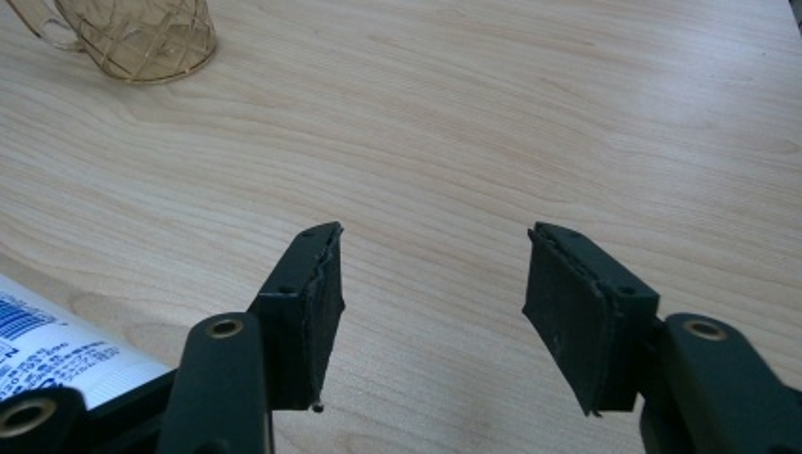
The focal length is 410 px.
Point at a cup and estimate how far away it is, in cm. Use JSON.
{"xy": [146, 38], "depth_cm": 22.4}
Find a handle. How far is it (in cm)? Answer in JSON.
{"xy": [40, 19], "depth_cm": 25.2}
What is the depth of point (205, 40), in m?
0.249
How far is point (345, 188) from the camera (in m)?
0.193
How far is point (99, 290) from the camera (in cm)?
15.7
